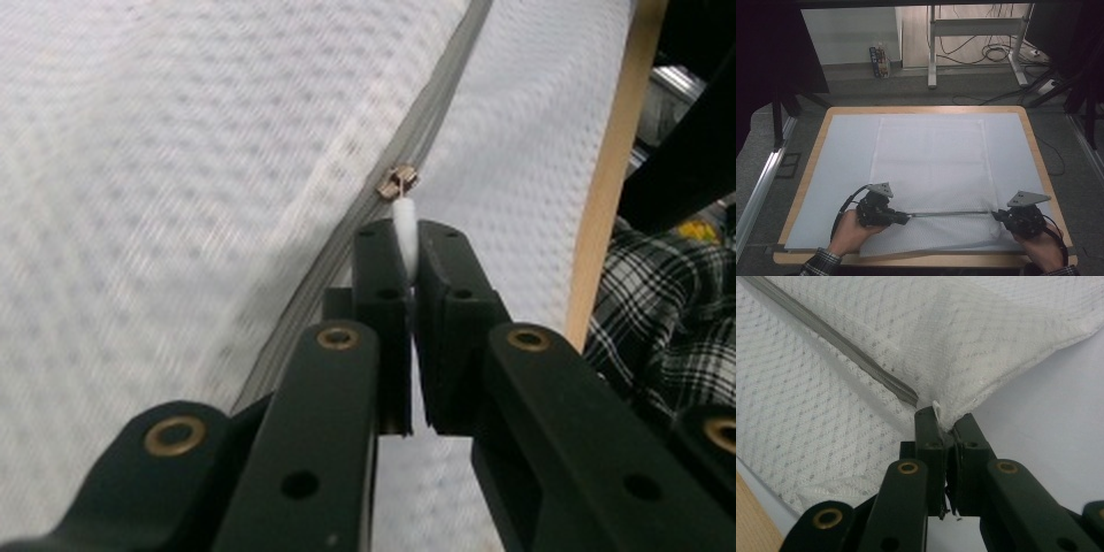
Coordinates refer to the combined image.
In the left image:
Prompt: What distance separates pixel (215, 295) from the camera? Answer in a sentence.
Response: The photo places pixel (215, 295) at a depth of 0.137 m.

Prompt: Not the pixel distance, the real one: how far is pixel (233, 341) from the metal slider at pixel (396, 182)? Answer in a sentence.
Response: The metal slider at pixel (396, 182) lies at a distance from pixel (233, 341) of about 0.065 m.

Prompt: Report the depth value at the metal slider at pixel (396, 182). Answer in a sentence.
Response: The metal slider at pixel (396, 182) appears at a camera distance of 0.147 m.

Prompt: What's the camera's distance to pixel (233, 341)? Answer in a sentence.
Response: Along the camera's viewing axis, pixel (233, 341) is 0.135 m out.

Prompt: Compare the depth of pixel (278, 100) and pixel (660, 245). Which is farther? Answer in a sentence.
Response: As for pixel (278, 100) and pixel (660, 245), the farther away is pixel (660, 245).

